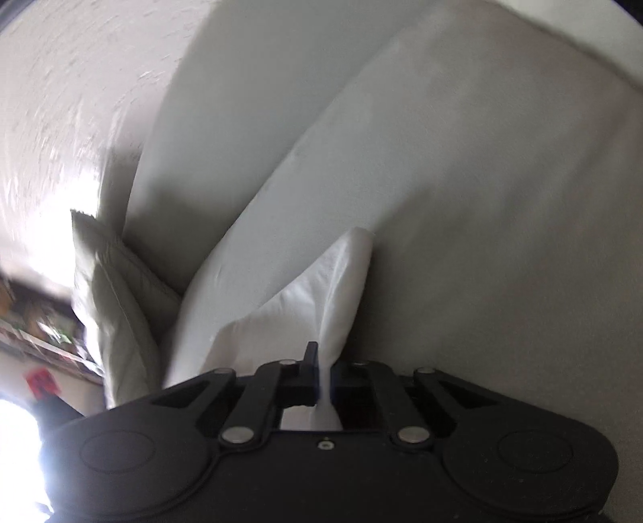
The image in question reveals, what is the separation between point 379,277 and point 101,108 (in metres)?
0.750

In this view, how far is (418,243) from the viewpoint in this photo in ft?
0.486

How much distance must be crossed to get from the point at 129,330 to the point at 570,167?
0.810m

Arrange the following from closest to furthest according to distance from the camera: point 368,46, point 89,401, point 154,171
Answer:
point 368,46 < point 154,171 < point 89,401

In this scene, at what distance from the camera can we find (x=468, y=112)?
0.151 metres

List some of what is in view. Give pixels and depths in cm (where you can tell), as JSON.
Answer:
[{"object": "textured white wall", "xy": [60, 100]}, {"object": "pale cushion", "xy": [117, 289], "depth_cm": 61.6}]

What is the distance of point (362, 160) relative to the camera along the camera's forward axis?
0.227 metres

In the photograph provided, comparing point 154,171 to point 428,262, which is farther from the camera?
point 154,171

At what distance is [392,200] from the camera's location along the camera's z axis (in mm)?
181

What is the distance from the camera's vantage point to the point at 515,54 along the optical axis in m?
0.133

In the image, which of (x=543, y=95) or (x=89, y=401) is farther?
(x=89, y=401)

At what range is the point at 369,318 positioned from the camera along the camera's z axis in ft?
0.504

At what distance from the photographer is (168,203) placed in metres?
0.559

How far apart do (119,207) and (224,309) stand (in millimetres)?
690

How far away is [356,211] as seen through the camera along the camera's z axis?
0.208 metres

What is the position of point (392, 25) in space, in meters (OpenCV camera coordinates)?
(0.075, -0.293, 0.250)

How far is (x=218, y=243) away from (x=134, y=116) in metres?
0.383

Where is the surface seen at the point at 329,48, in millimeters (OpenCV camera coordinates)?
(3, -282, 291)
